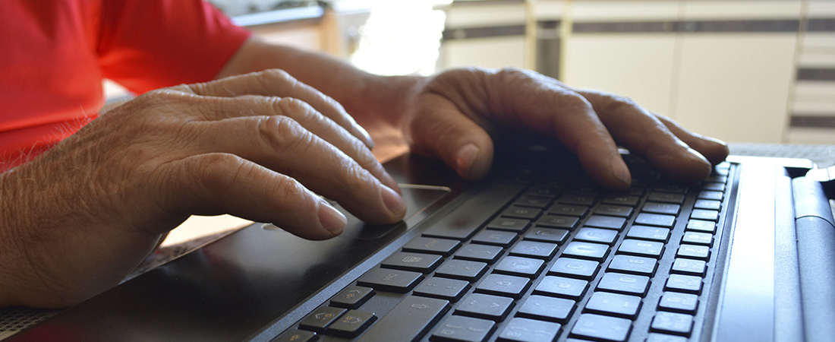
Please compute the straight-line distance between the keyboard key at (390, 280) and the spacebar at (474, 211). (in centimetres) Leave out the unit. -> 7.4
How long is the keyboard key at (390, 280) please, in centimetres? Leave out the unit. -> 2.0
Between the keyboard key at (390, 280) and the spacebar at (474, 211), what's closest to the camera? -> keyboard key
